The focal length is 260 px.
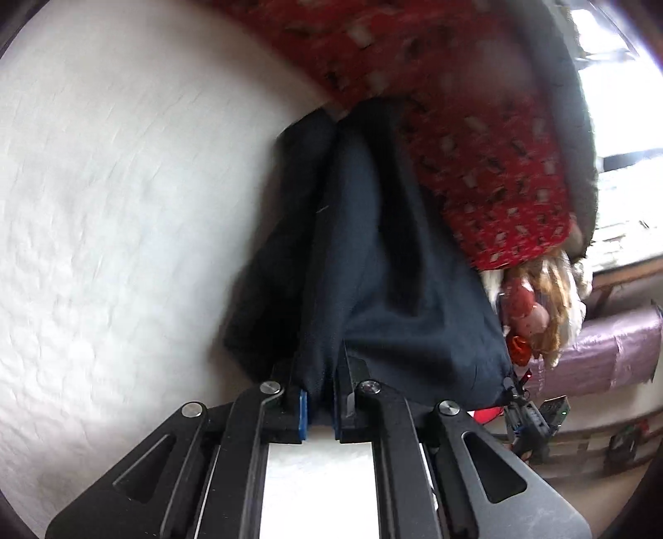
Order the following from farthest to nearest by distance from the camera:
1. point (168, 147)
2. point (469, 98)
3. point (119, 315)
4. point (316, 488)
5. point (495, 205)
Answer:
1. point (495, 205)
2. point (469, 98)
3. point (316, 488)
4. point (168, 147)
5. point (119, 315)

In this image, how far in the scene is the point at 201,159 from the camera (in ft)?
0.49

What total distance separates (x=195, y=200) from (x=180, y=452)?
0.14 m

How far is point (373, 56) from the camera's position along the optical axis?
21.4 cm

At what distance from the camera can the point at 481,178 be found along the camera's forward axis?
1.126 ft

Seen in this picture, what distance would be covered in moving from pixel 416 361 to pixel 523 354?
3.134 feet

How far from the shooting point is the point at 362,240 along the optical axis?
0.488 ft

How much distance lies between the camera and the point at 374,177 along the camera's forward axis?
0.577 feet

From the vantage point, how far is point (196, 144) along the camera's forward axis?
14.7 cm

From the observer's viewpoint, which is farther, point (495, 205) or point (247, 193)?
point (495, 205)

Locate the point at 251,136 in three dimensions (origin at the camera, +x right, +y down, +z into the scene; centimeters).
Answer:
(-5.7, -11.1, 18.1)

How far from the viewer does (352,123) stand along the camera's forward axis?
193 mm

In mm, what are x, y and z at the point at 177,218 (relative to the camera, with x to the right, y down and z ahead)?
(-88, -33, 135)

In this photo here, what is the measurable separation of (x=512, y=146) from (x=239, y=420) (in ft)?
1.44

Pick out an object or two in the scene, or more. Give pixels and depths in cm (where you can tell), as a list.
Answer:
- white quilted bed [124,207]: 11.1 cm
- dark navy garment [373,257]
- doll [534,310]: 66.5 cm

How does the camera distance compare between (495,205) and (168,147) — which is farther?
(495,205)

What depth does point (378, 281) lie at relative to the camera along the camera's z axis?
0.590ft

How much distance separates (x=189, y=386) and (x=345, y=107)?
13.94 inches
